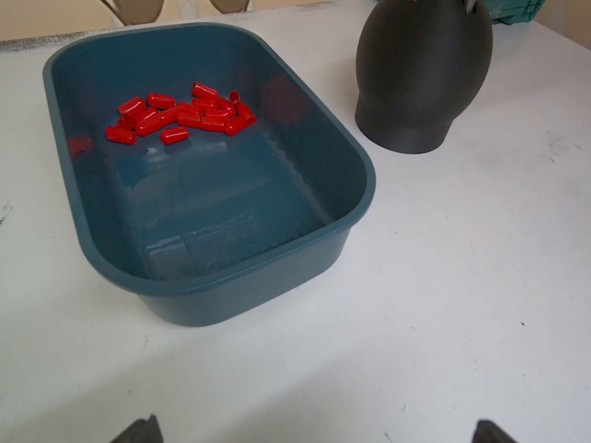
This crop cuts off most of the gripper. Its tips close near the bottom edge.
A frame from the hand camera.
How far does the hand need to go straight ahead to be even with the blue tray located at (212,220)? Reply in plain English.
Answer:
To be level with the blue tray located at (212,220), the gripper must still advance 16.8 cm.
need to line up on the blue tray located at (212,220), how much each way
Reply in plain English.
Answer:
Lining up the fingers on the blue tray located at (212,220) means moving them 7.9 cm to the left and 0.1 cm up.
